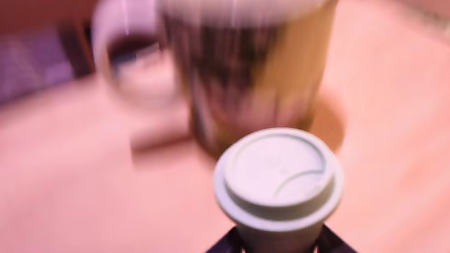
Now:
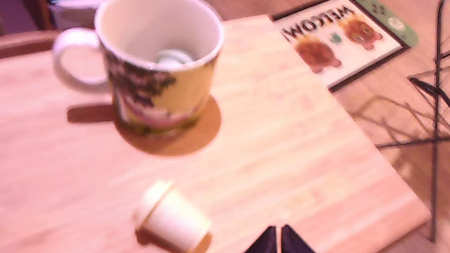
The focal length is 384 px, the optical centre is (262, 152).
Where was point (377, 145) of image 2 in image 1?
out of view
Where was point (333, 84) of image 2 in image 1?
hidden
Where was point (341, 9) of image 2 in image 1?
hidden
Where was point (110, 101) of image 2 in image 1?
[186, 122]
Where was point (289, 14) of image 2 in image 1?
hidden
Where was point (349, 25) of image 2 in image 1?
hidden
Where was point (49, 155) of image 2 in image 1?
[113, 205]
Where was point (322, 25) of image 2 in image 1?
hidden
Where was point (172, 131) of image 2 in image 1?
hidden
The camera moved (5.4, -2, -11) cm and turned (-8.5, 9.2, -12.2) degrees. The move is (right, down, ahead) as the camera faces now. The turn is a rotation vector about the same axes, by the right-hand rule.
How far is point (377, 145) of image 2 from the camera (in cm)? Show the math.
In image 1: out of view, so can't triangulate
Depth by eye ≈ 138.5 cm
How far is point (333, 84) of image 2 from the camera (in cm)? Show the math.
In image 1: hidden, so can't triangulate
Depth by eye ≈ 150.8 cm
